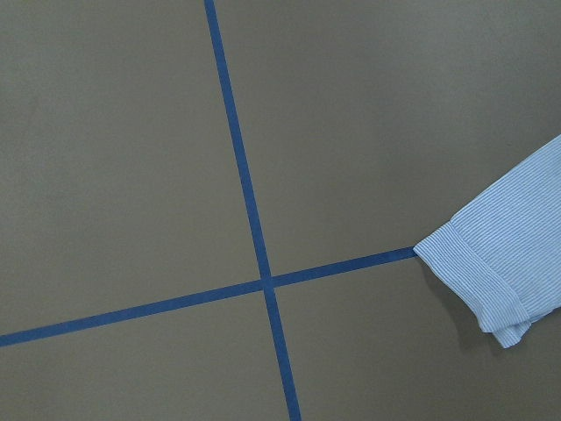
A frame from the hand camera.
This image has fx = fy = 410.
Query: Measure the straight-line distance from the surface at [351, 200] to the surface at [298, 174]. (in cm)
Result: Somewhere around 5.6 cm.
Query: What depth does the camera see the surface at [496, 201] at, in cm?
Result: Its depth is about 38.6 cm.
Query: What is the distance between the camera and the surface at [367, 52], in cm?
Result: It's about 41.0 cm away.
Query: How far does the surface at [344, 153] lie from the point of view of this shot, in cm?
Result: Close to 39.4 cm.
